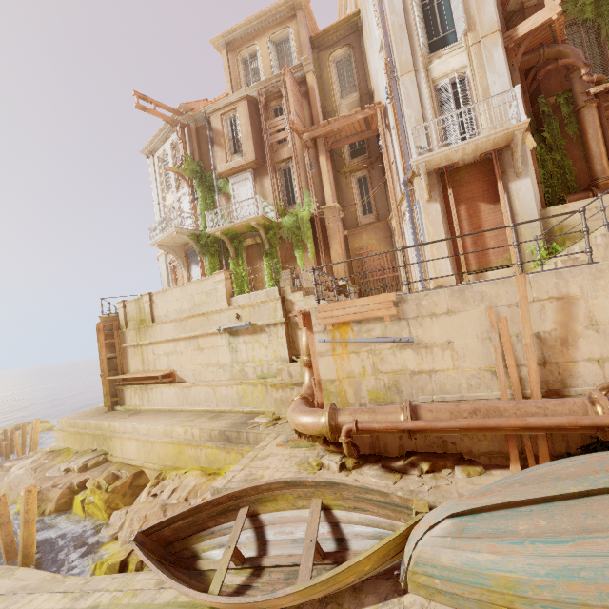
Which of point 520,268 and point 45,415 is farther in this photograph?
point 45,415

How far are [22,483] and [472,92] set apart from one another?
24.3 metres

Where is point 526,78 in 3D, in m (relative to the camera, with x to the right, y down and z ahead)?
(9.02, -9.17, 12.36)

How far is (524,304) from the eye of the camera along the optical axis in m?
5.13

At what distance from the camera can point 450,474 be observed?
5492mm

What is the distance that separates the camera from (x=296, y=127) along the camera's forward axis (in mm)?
15977

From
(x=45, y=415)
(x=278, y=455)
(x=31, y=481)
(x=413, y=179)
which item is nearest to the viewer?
(x=278, y=455)

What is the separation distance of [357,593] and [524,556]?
2.35 m

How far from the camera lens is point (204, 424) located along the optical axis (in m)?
10.9

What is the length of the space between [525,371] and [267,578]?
563 cm

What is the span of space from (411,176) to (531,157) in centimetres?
390

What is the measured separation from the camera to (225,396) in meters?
12.3

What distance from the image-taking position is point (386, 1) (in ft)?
39.3

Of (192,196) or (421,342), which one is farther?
(192,196)

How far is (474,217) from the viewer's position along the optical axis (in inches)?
428

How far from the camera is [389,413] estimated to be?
5.62 meters

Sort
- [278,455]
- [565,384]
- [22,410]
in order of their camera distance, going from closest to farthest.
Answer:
[565,384]
[278,455]
[22,410]

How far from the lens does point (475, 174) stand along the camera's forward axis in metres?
10.9

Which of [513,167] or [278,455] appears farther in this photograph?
[513,167]

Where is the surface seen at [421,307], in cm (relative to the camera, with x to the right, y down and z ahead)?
(231, 7, 605)

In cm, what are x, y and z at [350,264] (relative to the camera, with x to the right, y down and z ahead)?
(271, -237, 1788)

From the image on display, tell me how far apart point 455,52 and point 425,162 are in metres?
4.74

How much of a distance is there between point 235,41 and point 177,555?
2486 centimetres
